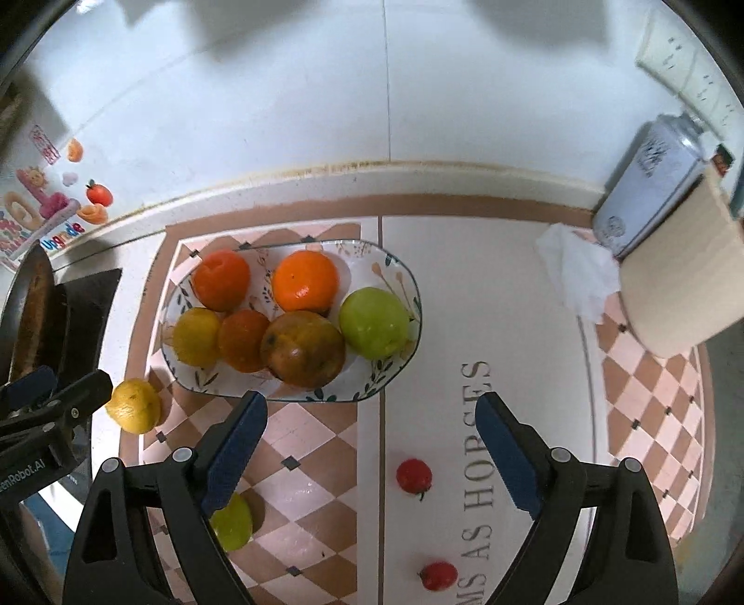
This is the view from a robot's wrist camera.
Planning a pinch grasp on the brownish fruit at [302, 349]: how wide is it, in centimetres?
About 6.5 cm across.

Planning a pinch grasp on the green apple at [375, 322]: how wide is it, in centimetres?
About 5.3 cm across.

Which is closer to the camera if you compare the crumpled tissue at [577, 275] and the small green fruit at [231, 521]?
The small green fruit, by the look of it.

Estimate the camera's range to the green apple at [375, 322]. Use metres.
Around 0.215 m.

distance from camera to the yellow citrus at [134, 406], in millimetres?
I'd say 208 mm.

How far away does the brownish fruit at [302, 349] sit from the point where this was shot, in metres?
It's about 0.199 m away.

